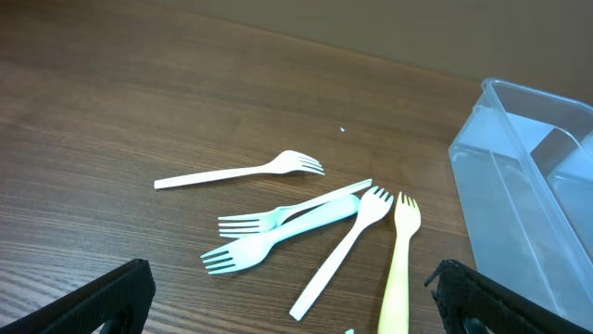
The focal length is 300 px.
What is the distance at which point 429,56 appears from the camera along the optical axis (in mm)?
553

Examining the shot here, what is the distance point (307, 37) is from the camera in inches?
21.94

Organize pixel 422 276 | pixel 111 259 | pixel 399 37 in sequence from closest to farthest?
1. pixel 111 259
2. pixel 422 276
3. pixel 399 37

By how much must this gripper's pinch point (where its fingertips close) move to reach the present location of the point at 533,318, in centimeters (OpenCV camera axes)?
(4.8, -0.3, -3.6)

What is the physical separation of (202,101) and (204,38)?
18.2cm

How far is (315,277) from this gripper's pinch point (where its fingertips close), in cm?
15.2

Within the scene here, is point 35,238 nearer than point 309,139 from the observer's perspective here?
Yes

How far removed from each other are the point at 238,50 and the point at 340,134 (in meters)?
0.24

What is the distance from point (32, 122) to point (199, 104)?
0.543ft

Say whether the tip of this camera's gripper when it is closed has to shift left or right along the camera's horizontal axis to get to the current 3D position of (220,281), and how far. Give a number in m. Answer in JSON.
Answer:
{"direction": "left", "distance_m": 0.056}

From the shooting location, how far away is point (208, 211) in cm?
26.4

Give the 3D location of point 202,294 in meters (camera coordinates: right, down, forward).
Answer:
(-0.068, 0.091, 0.215)

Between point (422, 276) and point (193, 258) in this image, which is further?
point (422, 276)

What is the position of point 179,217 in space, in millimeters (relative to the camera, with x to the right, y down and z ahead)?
(-100, 42, 255)

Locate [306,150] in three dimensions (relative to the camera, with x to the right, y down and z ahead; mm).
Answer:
(11, -20, 345)

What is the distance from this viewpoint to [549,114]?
1.128ft

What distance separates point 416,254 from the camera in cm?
27.2

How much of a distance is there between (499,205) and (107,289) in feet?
0.96

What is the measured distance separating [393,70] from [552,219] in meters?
0.40

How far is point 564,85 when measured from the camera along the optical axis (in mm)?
560

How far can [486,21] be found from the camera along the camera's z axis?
19.61 inches

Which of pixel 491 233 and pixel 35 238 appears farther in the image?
pixel 491 233

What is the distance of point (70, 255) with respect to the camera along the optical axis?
0.712 ft

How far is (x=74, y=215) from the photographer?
239 millimetres

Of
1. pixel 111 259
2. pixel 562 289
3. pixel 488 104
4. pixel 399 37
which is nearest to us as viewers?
pixel 562 289

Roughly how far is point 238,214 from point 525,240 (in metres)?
0.23

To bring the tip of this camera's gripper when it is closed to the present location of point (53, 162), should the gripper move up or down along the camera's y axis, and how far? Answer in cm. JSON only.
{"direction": "up", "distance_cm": 3.8}
